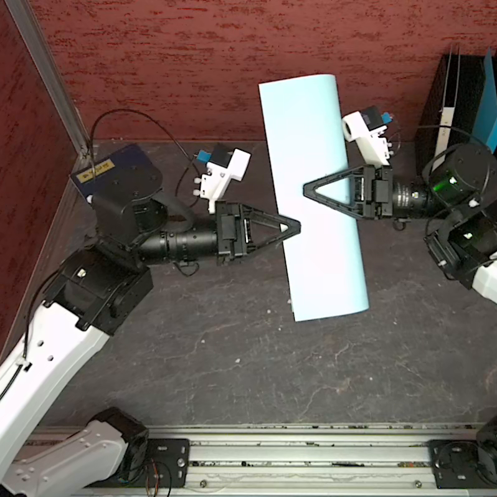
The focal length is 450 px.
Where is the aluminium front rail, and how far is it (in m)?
(235, 479), 0.743 m
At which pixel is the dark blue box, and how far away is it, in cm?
(126, 176), 46.8 cm
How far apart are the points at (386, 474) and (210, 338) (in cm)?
38.7
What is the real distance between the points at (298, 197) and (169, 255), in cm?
16.7
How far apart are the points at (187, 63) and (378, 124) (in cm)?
64.1
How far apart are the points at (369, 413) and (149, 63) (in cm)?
88.3
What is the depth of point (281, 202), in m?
0.556
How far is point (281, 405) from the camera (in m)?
0.817
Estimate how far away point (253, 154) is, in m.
0.568
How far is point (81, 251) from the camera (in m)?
0.492
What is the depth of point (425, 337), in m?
0.898
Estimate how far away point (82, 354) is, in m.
0.444
